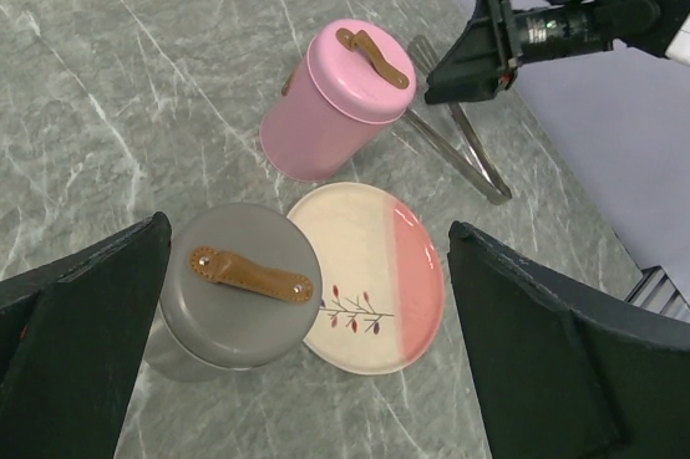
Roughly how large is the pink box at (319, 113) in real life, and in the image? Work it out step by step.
Actual size ≈ 18.7 cm
Edge pixels: (271, 162), (394, 39)
Apparent size = √((394 - 271)² + (162 - 39)²) = 174 px
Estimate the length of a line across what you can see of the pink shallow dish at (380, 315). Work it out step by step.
Actual size ≈ 20.9 cm
Edge pixels: (357, 183), (383, 374)
Apparent size = √((383 - 357)² + (374 - 183)²) = 193 px
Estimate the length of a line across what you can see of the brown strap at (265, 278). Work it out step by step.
Actual size ≈ 8.2 cm
Edge pixels: (190, 258), (311, 291)
Apparent size = √((311 - 190)² + (291 - 258)²) = 125 px
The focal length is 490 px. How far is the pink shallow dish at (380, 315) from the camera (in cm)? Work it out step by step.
Depth = focal length × actual size / apparent size = 490 × 20.9 / 193 = 53.1 cm
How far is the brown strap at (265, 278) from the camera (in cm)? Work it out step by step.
Depth = focal length × actual size / apparent size = 490 × 8.2 / 125 = 32.1 cm
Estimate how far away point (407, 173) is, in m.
0.635
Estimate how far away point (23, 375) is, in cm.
7.9
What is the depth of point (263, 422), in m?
0.430
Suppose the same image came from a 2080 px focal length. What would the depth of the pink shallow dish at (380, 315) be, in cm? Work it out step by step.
Depth = focal length × actual size / apparent size = 2080 × 20.9 / 193 = 225.2 cm
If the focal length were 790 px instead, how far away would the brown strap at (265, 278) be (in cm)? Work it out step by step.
Depth = focal length × actual size / apparent size = 790 × 8.2 / 125 = 51.8 cm
